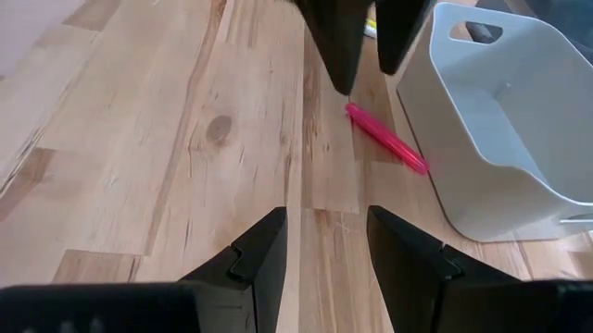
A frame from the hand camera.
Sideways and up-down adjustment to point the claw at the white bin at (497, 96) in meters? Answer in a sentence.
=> Getting the TCP in line with the white bin takes 0.205 m to the right and 0.013 m up.
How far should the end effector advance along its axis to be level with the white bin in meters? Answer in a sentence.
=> For the fingertips to be even with the white bin, the arm must advance 0.242 m.
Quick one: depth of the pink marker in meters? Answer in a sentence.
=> From where the picture was taken, the pink marker is about 0.260 m away.
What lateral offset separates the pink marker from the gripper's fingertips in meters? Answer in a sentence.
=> In the left-right direction, the pink marker is displaced from the claw by 0.051 m to the right.
